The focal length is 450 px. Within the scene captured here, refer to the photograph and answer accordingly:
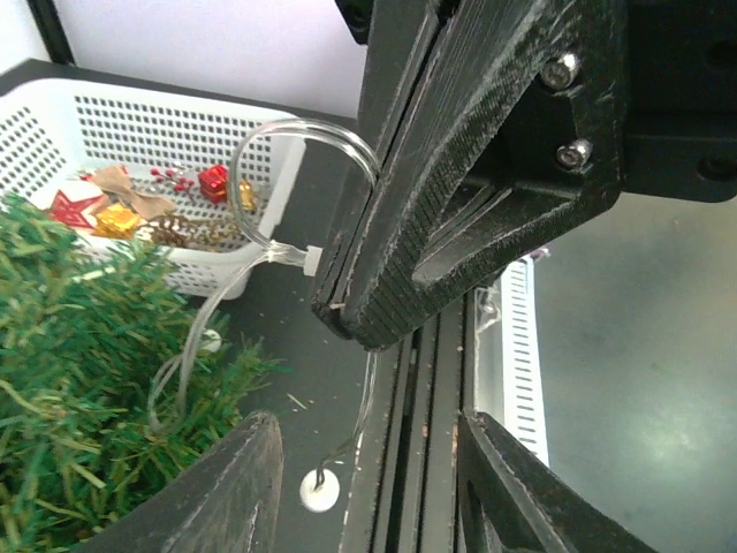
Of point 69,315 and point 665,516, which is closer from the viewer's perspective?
point 69,315

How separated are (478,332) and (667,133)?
0.41 meters

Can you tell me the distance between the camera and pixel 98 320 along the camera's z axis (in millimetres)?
180

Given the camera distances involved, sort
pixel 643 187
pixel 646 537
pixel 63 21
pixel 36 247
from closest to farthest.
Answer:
pixel 643 187, pixel 36 247, pixel 646 537, pixel 63 21

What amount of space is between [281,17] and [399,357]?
60.8 centimetres

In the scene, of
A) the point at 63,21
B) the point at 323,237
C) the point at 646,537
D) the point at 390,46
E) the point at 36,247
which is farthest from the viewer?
the point at 63,21

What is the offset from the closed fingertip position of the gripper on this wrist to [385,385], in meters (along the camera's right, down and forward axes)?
(0.014, 0.071, 0.352)

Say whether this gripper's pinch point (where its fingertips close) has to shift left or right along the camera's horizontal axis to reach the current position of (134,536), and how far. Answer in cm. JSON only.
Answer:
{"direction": "left", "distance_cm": 2.8}

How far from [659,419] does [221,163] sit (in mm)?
590

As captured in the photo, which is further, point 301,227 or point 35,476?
point 301,227

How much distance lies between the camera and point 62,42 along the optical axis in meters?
0.82

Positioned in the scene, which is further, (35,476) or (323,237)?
(323,237)

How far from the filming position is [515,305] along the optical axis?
0.53 metres

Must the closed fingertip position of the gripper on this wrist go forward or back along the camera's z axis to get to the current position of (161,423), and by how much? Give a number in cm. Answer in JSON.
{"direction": "forward", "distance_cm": 6.7}

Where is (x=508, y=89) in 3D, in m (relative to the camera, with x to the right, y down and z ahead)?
(0.024, -0.033, 0.077)

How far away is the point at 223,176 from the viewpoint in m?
0.56

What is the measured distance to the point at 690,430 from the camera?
451 millimetres

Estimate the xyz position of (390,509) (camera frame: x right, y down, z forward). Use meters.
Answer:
(0.017, 0.190, 0.373)

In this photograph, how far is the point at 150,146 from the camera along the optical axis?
587 mm

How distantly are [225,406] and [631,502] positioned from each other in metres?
0.38

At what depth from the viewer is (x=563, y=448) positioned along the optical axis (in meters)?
0.42

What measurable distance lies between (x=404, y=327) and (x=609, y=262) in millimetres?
605

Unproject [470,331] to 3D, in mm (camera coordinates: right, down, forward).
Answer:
(110, 56, 498)

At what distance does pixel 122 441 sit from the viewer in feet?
0.49

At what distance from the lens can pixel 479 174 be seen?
0.12 meters

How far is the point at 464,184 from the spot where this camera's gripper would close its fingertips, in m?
0.07

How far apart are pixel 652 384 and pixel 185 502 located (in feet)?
1.78
